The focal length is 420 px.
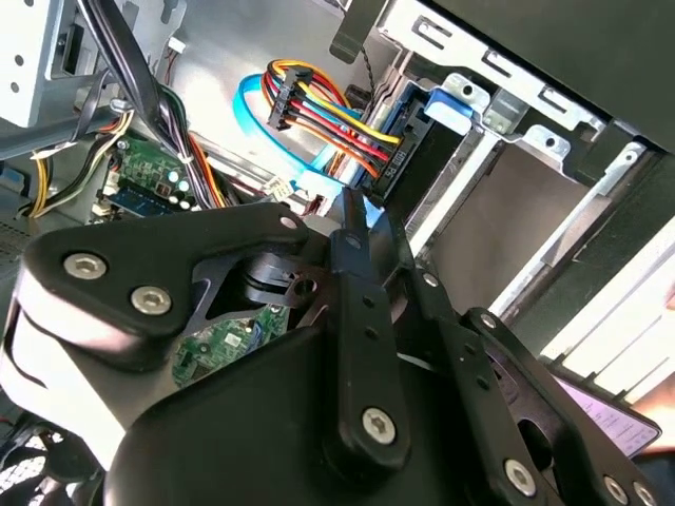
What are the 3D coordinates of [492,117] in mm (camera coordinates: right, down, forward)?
(56, -48, 149)

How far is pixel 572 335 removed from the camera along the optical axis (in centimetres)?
37.5

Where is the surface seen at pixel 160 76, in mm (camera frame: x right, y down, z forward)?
(-123, -123, 292)

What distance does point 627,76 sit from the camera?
0.411 feet

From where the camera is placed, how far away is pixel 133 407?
64mm

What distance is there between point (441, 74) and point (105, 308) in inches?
5.11

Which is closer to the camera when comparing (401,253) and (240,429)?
(240,429)

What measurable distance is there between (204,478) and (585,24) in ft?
0.48

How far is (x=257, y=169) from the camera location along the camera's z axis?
0.32 metres

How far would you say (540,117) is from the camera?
145 millimetres

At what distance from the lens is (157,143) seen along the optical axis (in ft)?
1.04

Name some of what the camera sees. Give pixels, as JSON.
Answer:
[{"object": "multicoloured cable plug", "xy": [385, 158]}, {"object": "blue cable", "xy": [243, 110]}]

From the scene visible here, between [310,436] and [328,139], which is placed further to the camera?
[328,139]

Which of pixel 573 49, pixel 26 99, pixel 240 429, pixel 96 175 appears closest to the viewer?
pixel 240 429

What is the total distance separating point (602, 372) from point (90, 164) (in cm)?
48.1

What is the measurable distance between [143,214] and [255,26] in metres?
0.15

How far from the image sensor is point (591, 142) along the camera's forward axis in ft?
0.46

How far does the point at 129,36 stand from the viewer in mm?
176
